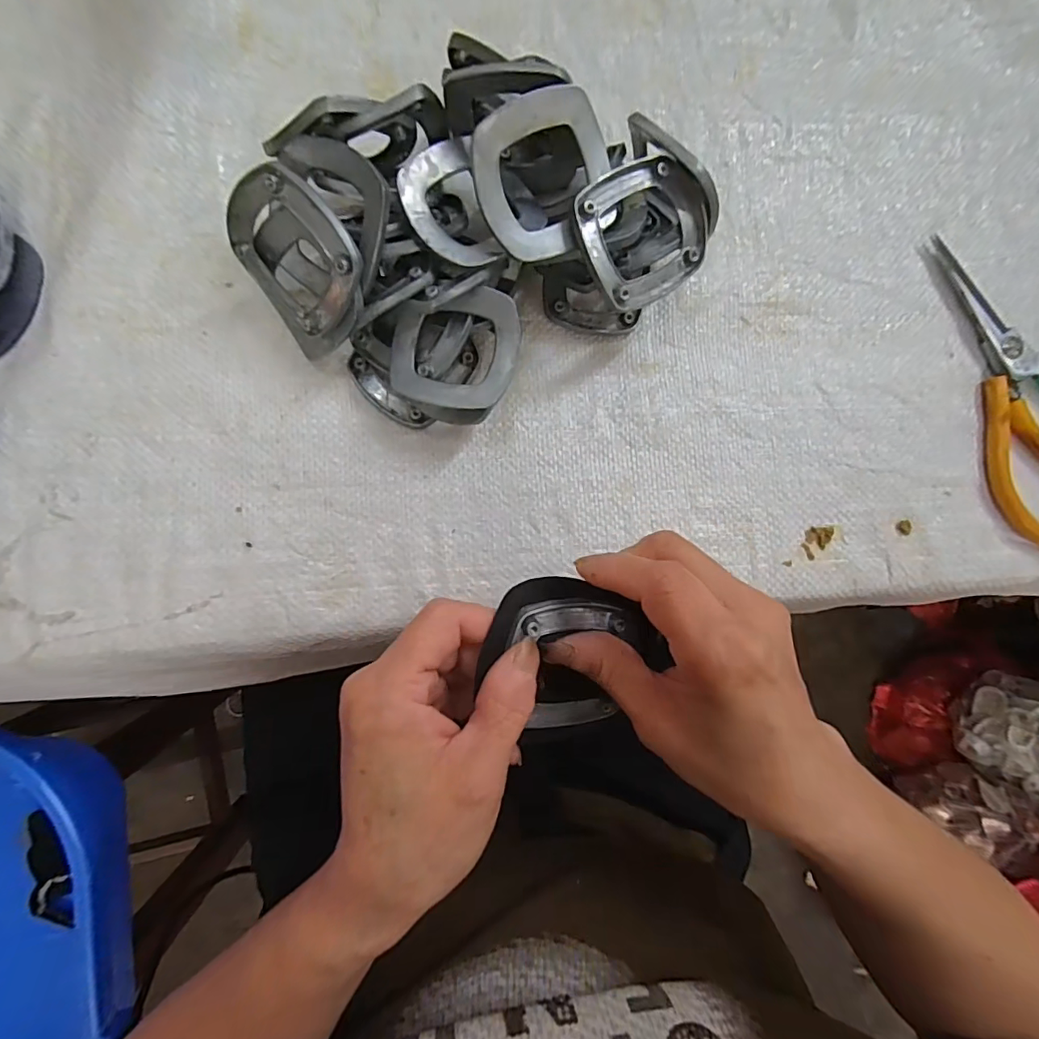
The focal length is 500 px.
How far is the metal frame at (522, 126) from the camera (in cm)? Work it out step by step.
Opposite edges: (540, 88), (540, 261)
Actual size ≈ 7.4 cm
Apparent size = 261 - 88 = 173 px
Distance = focal length × actual size / apparent size = 500 × 7.4 / 173 = 21.4 cm
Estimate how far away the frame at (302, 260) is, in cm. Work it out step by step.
Opposite edges: (242, 177), (350, 333)
Actual size ≈ 8.6 cm
Apparent size = √((350 - 242)² + (333 - 177)²) = 190 px
Distance = focal length × actual size / apparent size = 500 × 8.6 / 190 = 22.6 cm
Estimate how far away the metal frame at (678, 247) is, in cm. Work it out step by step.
Opposite edges: (586, 261), (704, 198)
Actual size ≈ 6.1 cm
Apparent size = √((704 - 586)² + (261 - 198)²) = 134 px
Distance = focal length × actual size / apparent size = 500 × 6.1 / 134 = 22.8 cm
